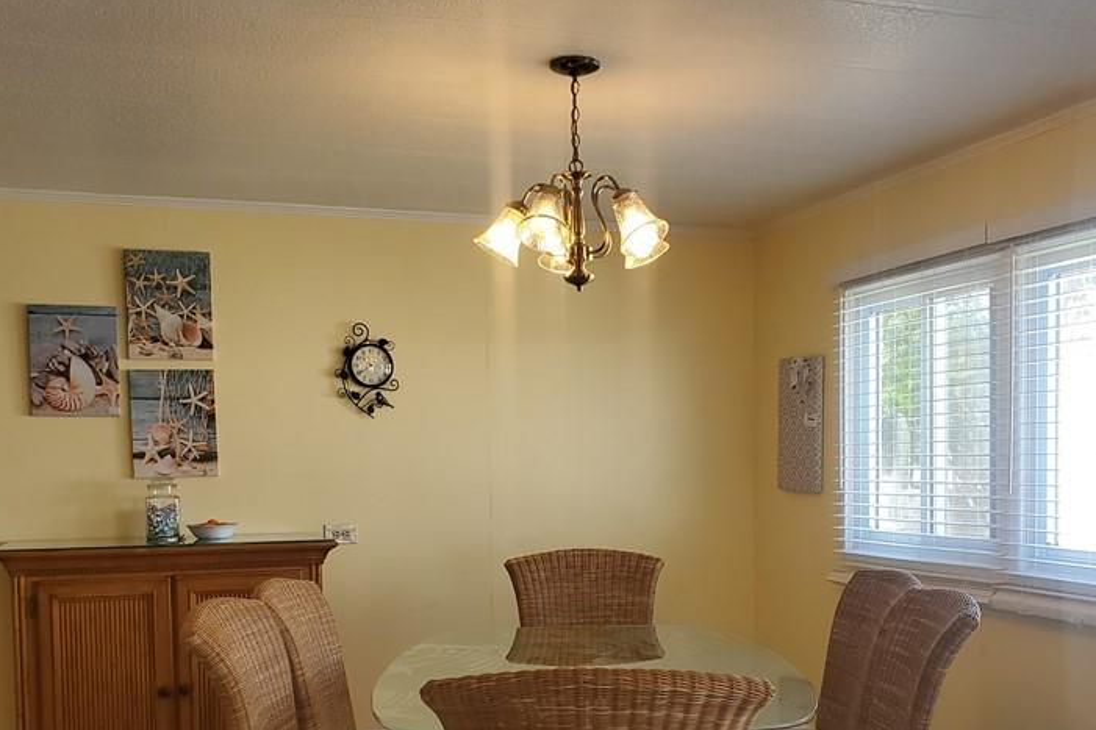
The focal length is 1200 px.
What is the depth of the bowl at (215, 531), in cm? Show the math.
Edges: (188, 531), (237, 531)
Actual span ≈ 16.8 cm
Apparent span = 237 − 188 = 49 px
Depth = focal length × actual span ÷ apparent span = 1200 × 16.8 ÷ 49 = 411.4 cm
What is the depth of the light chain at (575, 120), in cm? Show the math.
Edges: (572, 78), (577, 175)
Actual span ≈ 23.2 cm
Apparent span = √((577 − 572)² + (175 − 78)²) = 97 px
Depth = focal length × actual span ÷ apparent span = 1200 × 23.2 ÷ 97 = 287.0 cm
